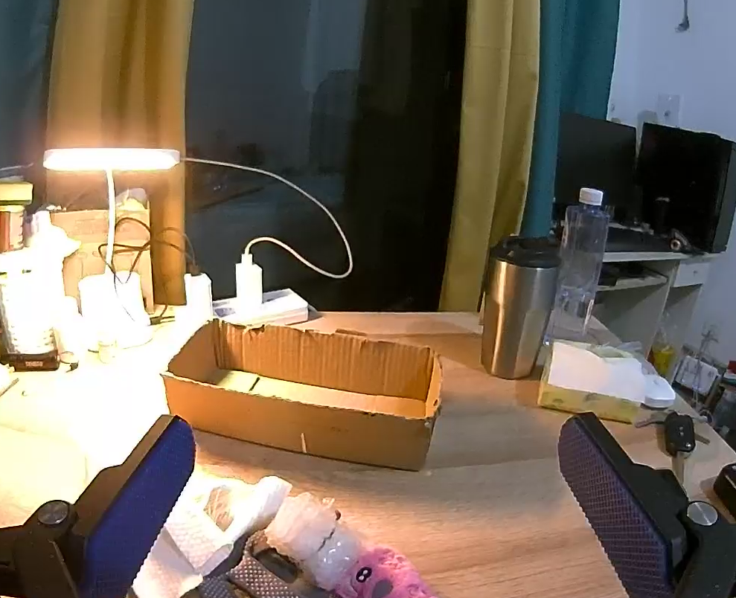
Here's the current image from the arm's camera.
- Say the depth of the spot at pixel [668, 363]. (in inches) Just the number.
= 65.0
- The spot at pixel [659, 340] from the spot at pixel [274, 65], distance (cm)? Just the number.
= 175.4
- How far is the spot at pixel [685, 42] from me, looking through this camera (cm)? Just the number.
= 145.6
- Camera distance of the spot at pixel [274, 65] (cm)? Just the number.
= 99.7
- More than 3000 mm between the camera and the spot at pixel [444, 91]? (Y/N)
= N
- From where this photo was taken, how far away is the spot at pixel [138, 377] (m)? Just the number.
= 0.501
